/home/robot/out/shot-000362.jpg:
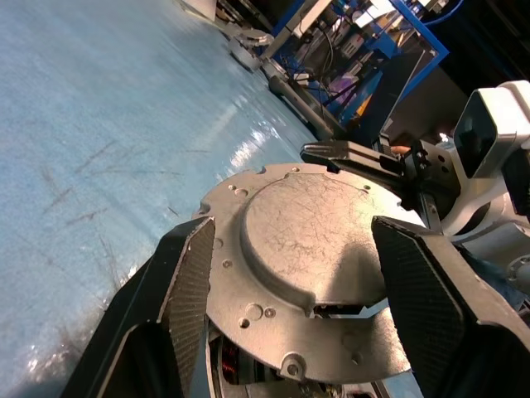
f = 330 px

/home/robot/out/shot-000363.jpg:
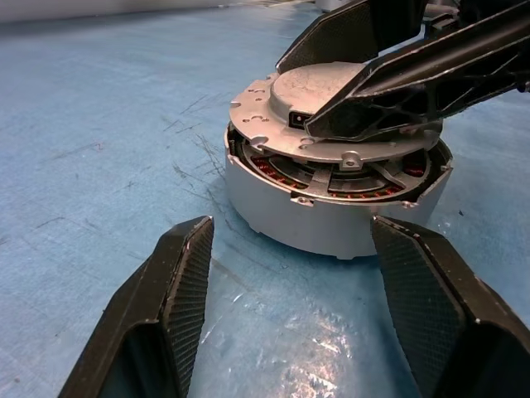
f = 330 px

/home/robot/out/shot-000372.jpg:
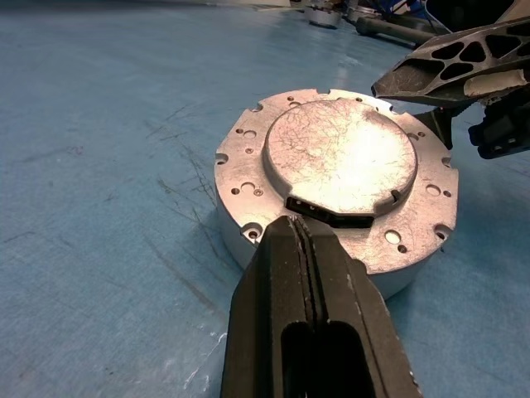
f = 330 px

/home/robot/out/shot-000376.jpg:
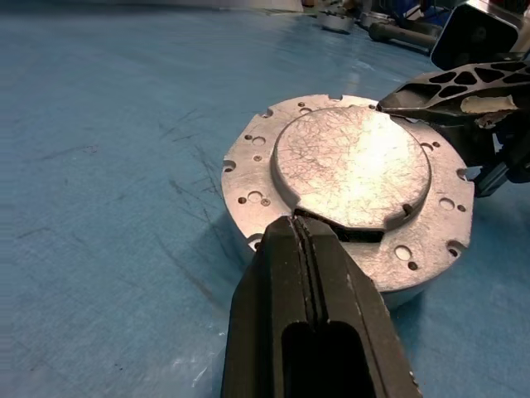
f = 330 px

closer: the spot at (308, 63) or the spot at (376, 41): The spot at (308, 63)
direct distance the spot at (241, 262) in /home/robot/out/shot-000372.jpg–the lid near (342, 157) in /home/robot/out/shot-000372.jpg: 2.2 inches
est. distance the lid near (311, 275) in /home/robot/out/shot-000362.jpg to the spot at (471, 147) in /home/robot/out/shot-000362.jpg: 5.6 inches
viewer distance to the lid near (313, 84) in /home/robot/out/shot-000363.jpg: 5.3 inches
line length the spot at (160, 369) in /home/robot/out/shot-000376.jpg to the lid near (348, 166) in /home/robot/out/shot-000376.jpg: 3.5 inches
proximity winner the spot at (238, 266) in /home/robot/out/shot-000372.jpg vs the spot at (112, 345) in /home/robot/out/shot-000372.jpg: The spot at (112, 345) in /home/robot/out/shot-000372.jpg
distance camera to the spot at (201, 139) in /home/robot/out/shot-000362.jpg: 11.0 inches
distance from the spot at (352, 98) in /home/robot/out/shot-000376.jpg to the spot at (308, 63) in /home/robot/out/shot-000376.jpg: 12.7 inches
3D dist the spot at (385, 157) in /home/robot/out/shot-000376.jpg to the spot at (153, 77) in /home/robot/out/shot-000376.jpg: 9.5 inches
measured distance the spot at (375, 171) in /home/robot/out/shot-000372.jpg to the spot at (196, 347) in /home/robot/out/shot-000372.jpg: 3.4 inches
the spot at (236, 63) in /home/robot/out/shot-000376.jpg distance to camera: 14.9 inches
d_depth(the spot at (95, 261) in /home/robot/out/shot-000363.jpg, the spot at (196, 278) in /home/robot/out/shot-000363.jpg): 1.1 inches
